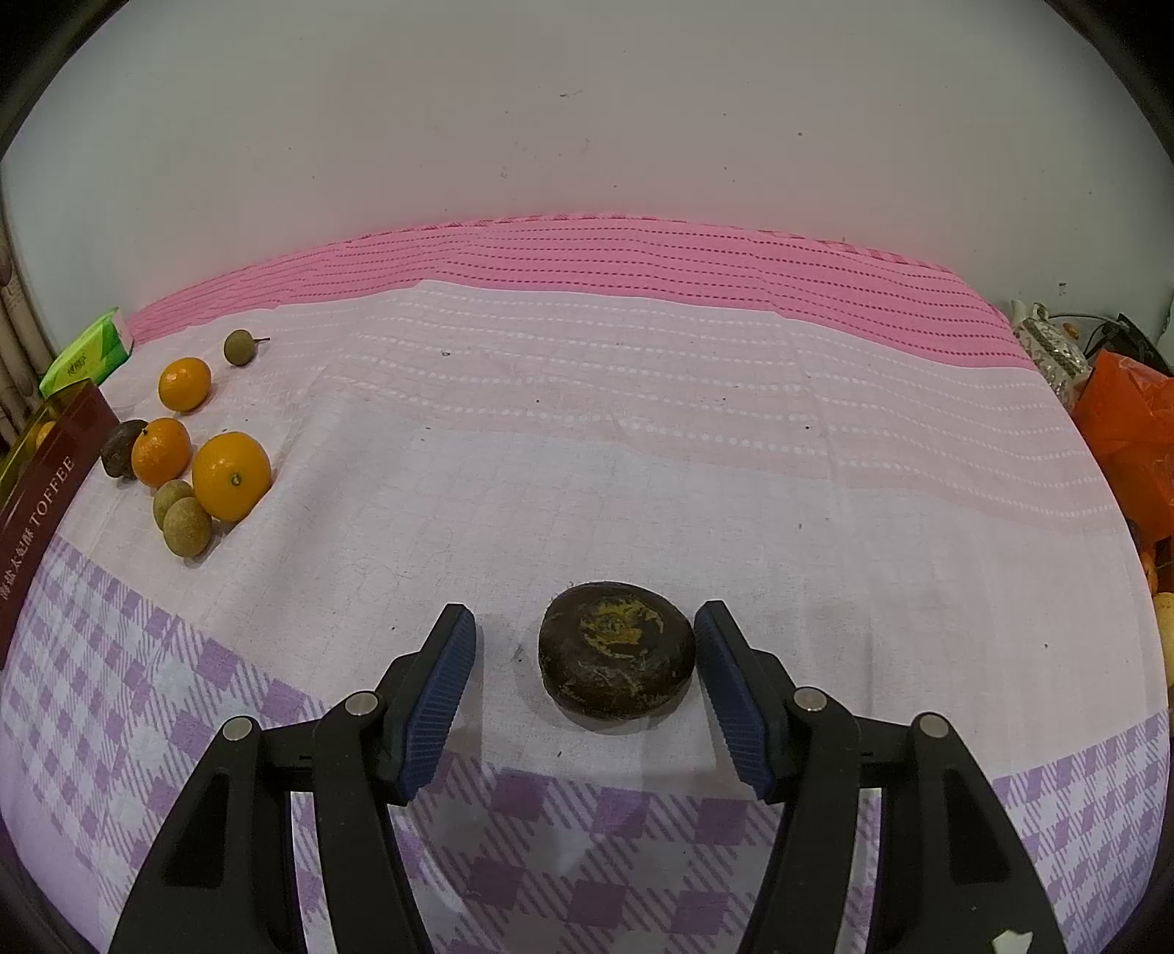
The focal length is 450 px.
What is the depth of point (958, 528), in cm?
13.6
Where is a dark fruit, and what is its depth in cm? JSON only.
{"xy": [617, 650], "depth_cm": 9.5}
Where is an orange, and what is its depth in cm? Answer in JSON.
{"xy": [230, 468], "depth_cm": 12.9}
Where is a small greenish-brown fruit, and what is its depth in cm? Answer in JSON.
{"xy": [193, 528], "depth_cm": 12.9}
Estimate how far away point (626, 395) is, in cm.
18.6
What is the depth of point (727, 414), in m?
0.178
